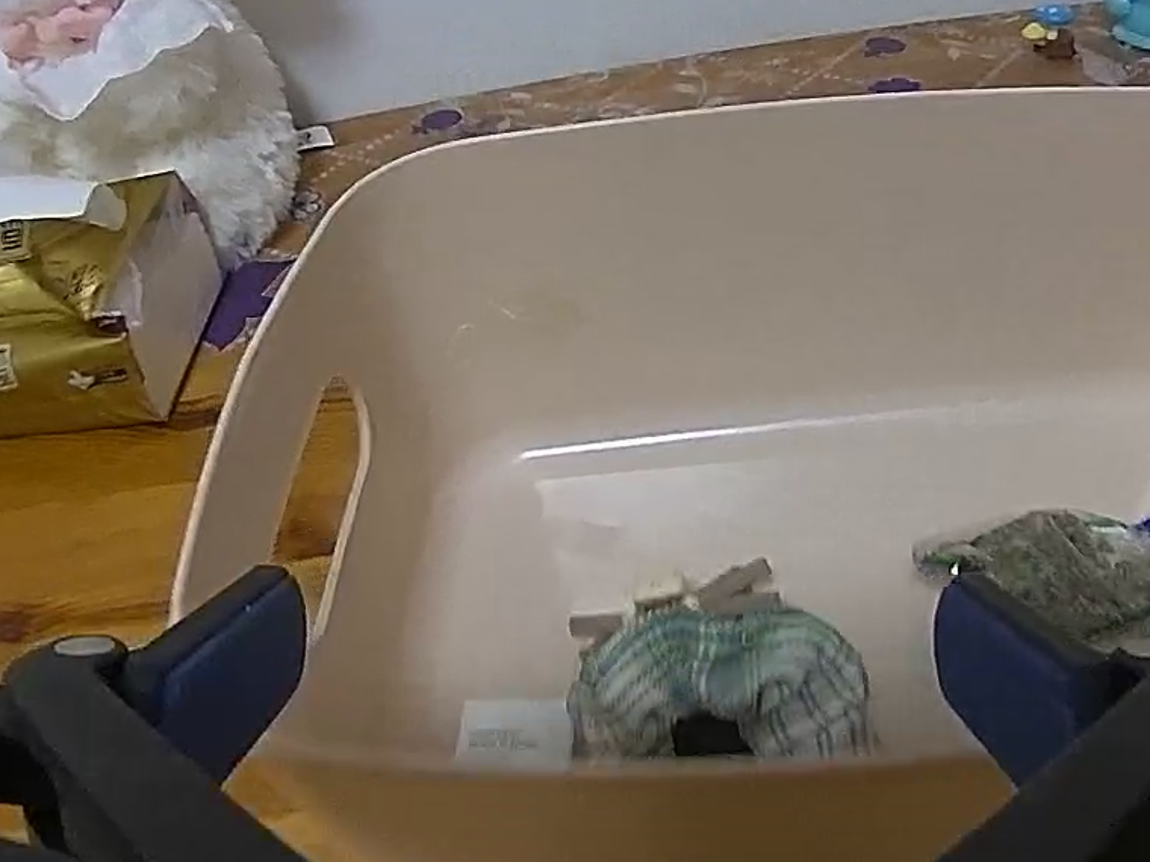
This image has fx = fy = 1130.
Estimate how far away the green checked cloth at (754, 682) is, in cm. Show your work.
True size ≈ 6.6 cm
Edges: (575, 682), (866, 682)
Size in the image = 866 − 575 = 291 px
Distance = focal length × true size / size in the image = 1130 × 6.6 / 291 = 25.6 cm
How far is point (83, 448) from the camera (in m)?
0.421
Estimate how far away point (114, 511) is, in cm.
38.9
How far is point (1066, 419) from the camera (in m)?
0.365
